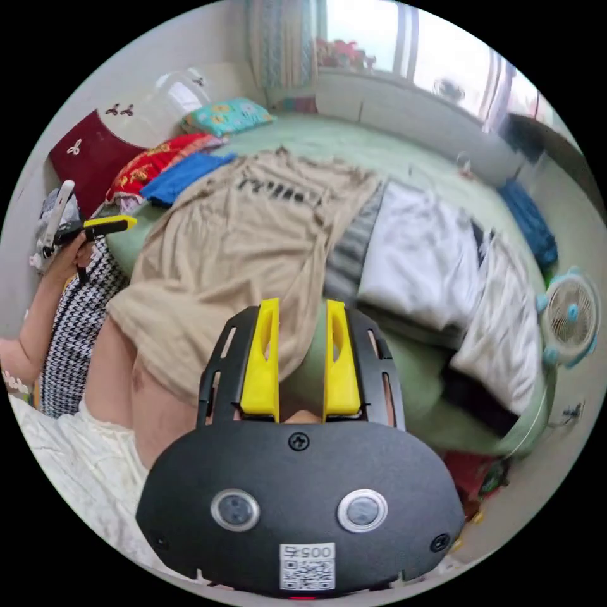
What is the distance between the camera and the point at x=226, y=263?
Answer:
281 mm from the camera.
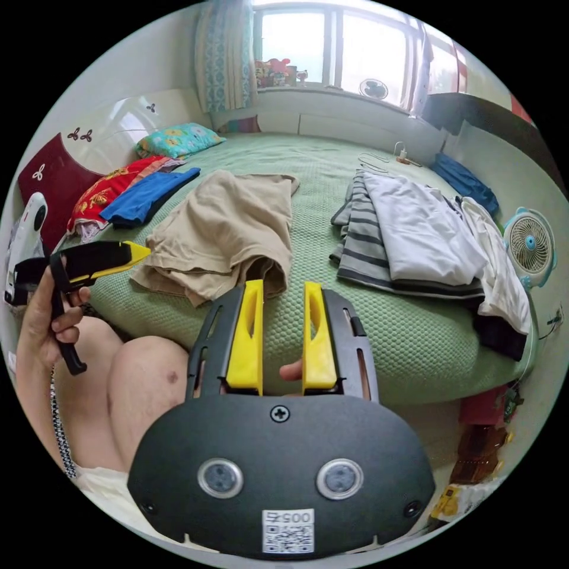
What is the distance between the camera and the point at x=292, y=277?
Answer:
212 mm from the camera.
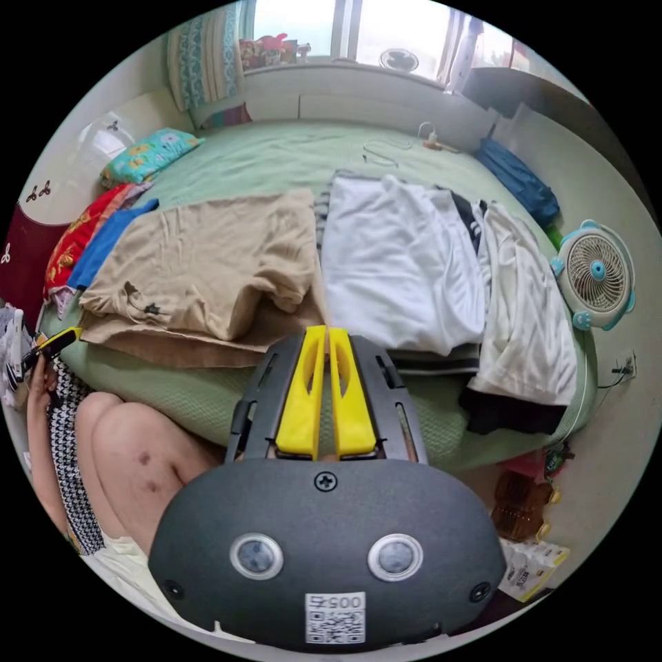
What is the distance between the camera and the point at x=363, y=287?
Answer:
195 mm from the camera.
